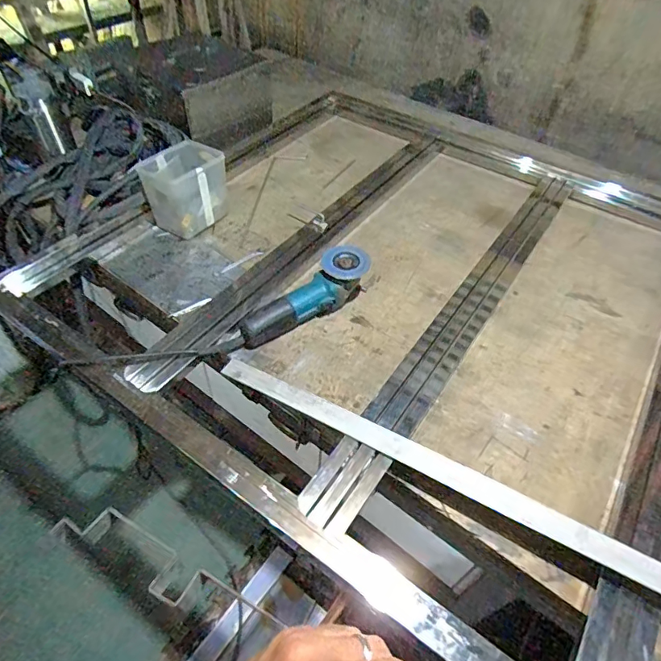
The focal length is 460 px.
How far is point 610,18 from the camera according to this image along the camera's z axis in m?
1.612

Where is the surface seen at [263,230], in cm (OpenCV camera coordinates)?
(-16.5, -24.8, 114.1)

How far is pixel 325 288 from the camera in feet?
2.990

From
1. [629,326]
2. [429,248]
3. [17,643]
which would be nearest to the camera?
[629,326]

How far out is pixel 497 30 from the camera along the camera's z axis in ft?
5.914

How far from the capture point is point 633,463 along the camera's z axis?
2.484 ft

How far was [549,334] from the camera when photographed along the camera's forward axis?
3.065 ft

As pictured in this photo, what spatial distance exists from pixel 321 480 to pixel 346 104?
126.9 centimetres

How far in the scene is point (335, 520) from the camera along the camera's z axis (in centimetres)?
65.3

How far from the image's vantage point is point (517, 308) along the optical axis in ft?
3.196

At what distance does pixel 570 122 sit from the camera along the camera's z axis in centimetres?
187.5

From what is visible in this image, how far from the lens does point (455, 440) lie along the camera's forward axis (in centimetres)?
77.5

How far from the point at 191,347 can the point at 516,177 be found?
0.997 metres

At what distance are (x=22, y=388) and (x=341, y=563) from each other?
1.488 m

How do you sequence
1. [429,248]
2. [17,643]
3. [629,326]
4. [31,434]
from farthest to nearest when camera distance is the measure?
[31,434], [17,643], [429,248], [629,326]

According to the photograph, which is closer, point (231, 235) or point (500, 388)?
point (500, 388)

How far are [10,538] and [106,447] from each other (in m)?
0.395

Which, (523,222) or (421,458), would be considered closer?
(421,458)

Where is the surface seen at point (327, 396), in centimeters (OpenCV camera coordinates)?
(-0.5, 11.8, 82.6)

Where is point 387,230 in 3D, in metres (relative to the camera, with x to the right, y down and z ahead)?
(0.141, -0.248, 1.139)

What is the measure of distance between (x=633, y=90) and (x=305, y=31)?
1.557 m

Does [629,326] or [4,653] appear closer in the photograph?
[629,326]

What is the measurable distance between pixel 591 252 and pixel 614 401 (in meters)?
0.423
